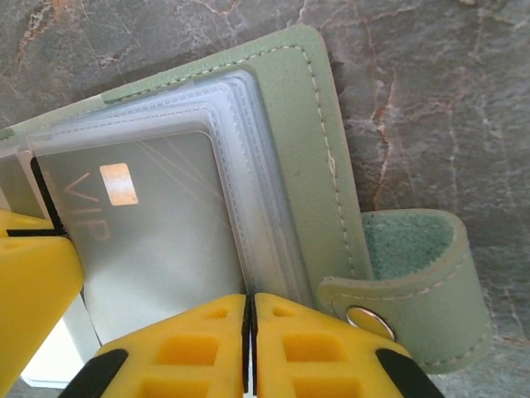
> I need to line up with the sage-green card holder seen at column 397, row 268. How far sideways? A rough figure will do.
3 cm right
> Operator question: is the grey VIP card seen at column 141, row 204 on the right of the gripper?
no
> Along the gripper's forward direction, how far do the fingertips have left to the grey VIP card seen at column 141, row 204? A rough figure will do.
approximately 1 cm
